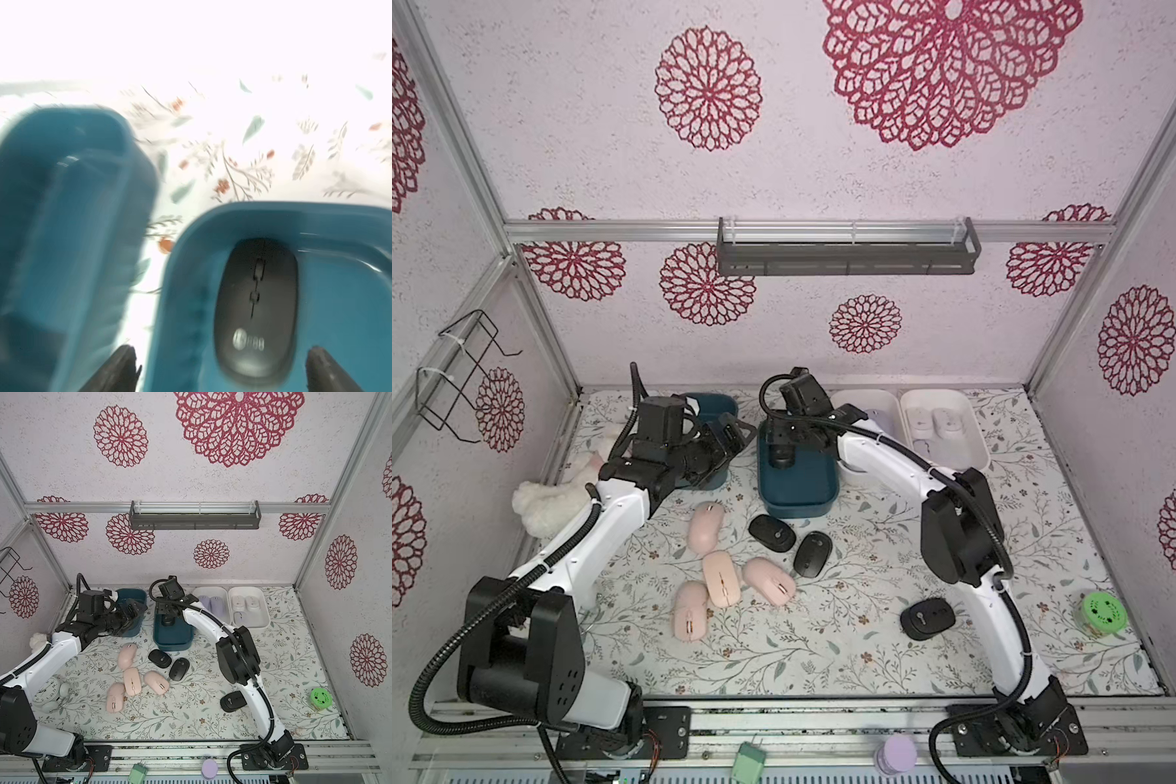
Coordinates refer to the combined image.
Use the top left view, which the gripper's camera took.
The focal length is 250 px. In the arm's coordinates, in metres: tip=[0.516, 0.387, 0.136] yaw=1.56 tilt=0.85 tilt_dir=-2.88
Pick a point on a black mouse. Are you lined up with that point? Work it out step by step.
Black mouse: pixel (255, 310)
Spot straight below the gripper: (260, 343)
Offset right in the picture ≈ -0.002 m
Offset up in the picture ≈ 0.021 m
Picture right, in the arm's axes = (cos(yaw), sin(yaw)) = (cos(1.56), sin(1.56)) = (0.011, 1.000)
Picture up, in the arm's axes = (-sin(yaw), cos(yaw)) = (-1.000, 0.011)
Move = offset right · picture right + offset up · picture up = -0.002 · (0.011, 1.000) + 0.021 · (-1.000, 0.011) = (-0.021, -0.002) m
New position = tip + move = (0.516, 0.387) + (-0.021, -0.002) = (0.495, 0.385) m
Length of the move = √((-0.021)² + (-0.002)²) = 0.021 m
Lined up (within 0.02 m)? 0.021 ≥ 0.02, so no
